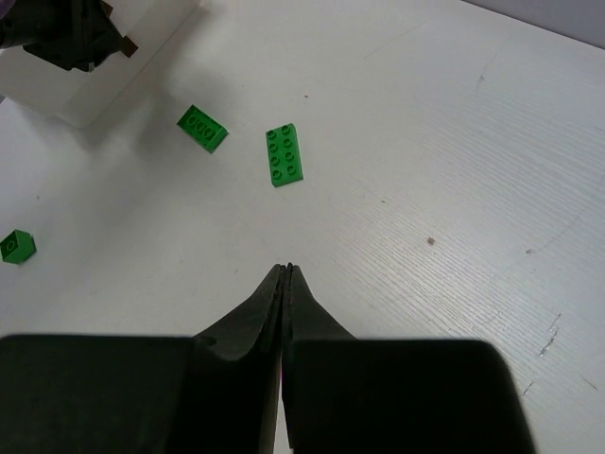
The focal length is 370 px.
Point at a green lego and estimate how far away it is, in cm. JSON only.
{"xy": [282, 142], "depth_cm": 38.2}
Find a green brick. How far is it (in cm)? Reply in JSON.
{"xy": [17, 246], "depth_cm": 47.7}
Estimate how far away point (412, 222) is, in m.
0.32
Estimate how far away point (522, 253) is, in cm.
28.6
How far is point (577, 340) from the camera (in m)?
0.26
